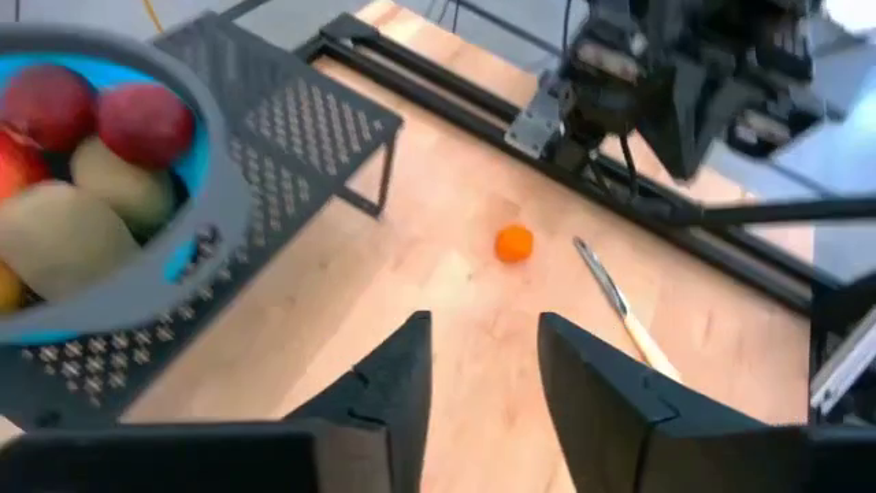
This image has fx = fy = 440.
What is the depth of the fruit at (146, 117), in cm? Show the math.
Real span ~ 4.5 cm
Opposite edges: (146, 84), (146, 167)
Span in pixels = 167 - 84 = 83 px
Depth = focal length * real span / span in pixels = 440 * 4.5 / 83 = 23.9 cm
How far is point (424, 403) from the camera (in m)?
0.090
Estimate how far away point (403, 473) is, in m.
0.073
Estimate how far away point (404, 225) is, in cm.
49.4
